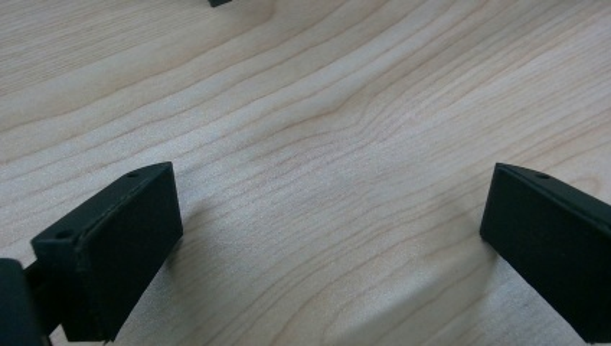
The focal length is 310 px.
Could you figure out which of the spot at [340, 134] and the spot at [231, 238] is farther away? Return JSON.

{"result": "spot at [340, 134]"}

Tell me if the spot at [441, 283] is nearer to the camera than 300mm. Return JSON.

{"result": true}

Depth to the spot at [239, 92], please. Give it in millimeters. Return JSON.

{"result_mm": 149}

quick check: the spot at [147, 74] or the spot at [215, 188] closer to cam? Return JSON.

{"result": "spot at [215, 188]"}

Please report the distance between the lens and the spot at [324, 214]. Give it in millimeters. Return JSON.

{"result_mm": 123}

